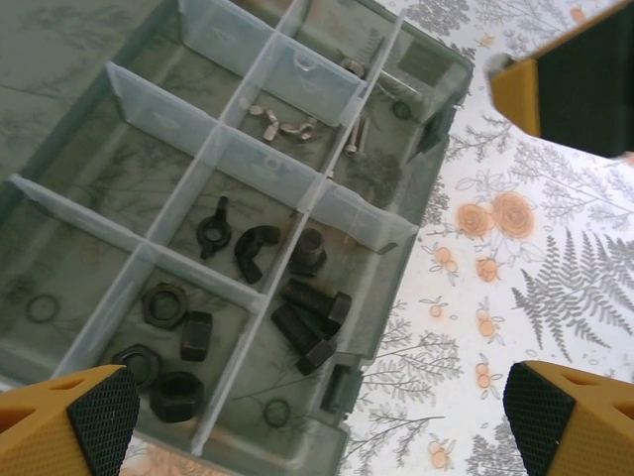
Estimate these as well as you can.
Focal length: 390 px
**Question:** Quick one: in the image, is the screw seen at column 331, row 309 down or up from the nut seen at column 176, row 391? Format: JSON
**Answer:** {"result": "up"}

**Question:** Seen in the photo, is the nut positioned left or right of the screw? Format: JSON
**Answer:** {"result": "left"}

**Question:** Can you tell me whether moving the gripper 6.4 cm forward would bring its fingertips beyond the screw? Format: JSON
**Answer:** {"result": false}

